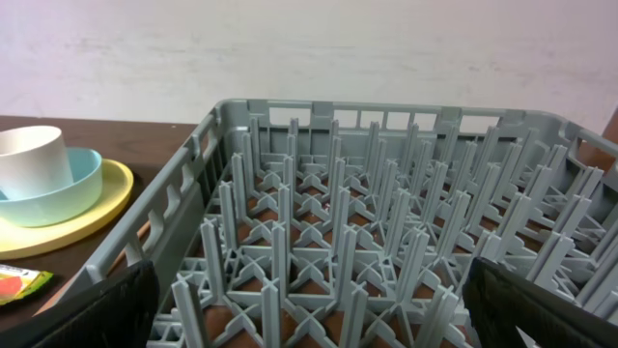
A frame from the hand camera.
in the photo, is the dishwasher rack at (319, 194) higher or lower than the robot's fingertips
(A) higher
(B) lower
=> (A)
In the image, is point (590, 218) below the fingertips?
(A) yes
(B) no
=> (B)
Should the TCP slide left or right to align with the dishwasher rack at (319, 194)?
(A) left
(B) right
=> (B)
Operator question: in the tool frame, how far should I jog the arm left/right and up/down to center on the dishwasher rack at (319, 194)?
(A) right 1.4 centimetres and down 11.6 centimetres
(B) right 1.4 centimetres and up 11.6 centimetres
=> (A)
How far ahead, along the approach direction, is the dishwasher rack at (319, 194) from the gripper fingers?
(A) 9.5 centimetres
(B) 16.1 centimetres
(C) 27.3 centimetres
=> (C)
